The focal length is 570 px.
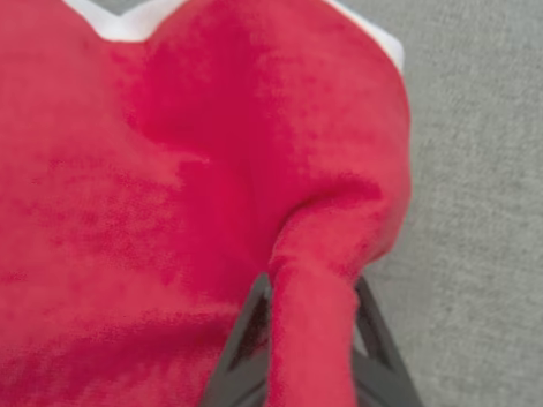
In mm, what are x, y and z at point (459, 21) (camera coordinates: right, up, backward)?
(60, 58, -183)

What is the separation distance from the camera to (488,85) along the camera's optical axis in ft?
0.531

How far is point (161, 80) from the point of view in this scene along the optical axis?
0.481 ft

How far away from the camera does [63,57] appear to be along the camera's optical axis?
15.3 cm

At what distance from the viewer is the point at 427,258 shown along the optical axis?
0.124m

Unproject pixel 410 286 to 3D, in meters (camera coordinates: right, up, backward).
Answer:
(0.030, -0.018, -0.120)

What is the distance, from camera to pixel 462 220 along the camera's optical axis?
0.430ft

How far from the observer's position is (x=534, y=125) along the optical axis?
152 millimetres

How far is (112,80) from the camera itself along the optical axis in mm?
154

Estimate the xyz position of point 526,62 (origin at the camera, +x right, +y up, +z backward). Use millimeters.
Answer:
(76, 42, -170)

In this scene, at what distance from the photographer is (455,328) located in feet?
0.375

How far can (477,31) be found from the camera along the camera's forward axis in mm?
180
